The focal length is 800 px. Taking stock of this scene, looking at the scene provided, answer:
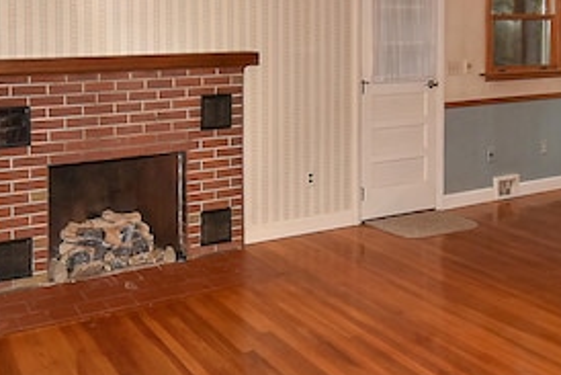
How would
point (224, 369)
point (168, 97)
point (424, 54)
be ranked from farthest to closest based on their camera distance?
point (424, 54) > point (168, 97) > point (224, 369)

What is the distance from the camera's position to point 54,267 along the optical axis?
4.58 meters

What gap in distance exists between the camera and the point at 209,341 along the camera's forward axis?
374 cm

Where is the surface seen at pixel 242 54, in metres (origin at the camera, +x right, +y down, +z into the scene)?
(-0.25, -0.85, 5.10)

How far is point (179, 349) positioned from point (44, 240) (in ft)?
4.31

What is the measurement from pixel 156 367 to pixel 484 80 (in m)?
4.28

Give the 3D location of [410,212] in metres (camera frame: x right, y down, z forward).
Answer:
(0.98, 0.19, 6.29)

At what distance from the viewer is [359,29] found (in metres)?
5.82

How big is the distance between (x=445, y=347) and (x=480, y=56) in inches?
139

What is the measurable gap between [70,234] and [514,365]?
2565mm

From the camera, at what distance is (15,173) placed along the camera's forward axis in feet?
14.2

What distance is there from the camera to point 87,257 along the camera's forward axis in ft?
15.4

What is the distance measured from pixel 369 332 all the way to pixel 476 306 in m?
0.72

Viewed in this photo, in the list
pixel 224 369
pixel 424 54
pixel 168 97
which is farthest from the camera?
pixel 424 54

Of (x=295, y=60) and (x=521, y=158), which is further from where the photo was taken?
(x=521, y=158)

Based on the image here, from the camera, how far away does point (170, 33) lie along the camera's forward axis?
16.1 feet

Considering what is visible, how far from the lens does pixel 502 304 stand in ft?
14.3

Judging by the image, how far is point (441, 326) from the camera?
4001 mm

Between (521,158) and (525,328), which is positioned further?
(521,158)

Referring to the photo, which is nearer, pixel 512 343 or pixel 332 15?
pixel 512 343

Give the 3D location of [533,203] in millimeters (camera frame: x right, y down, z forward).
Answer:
(2027, 132, 6786)

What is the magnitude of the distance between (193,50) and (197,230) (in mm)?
1149

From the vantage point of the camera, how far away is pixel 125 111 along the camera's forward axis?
4.72 metres
